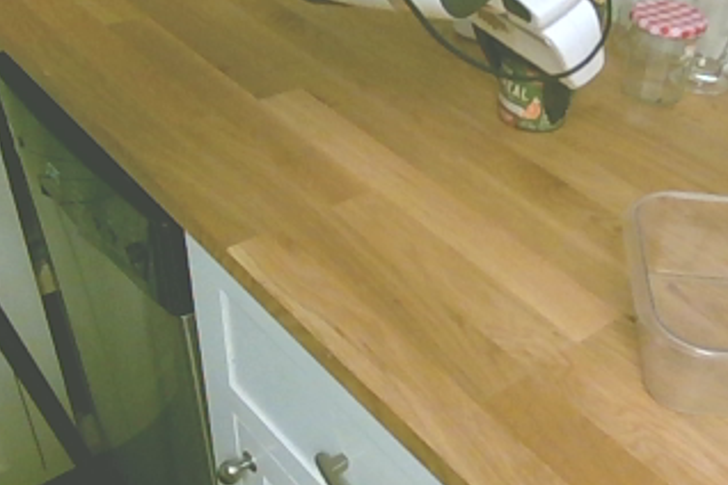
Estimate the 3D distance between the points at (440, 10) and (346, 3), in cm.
8.2
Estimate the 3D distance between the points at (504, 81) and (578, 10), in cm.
19.8
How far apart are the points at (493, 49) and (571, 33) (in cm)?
16.5
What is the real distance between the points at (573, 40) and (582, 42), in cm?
1.1
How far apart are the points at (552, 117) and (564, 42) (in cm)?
15.6
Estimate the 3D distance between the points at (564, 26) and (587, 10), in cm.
2.5
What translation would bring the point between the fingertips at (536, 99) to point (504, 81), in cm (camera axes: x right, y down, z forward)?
-3.3, -2.0, 0.6
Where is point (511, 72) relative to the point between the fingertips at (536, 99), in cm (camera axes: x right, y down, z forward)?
-2.6, -2.9, 0.5
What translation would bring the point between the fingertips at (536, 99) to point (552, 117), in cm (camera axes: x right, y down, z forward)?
1.4, 2.3, -3.2
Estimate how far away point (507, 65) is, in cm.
91.4
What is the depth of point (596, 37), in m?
0.76
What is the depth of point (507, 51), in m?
0.90
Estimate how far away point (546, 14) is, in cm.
71.6
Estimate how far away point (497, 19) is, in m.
0.81
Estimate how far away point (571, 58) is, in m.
0.75
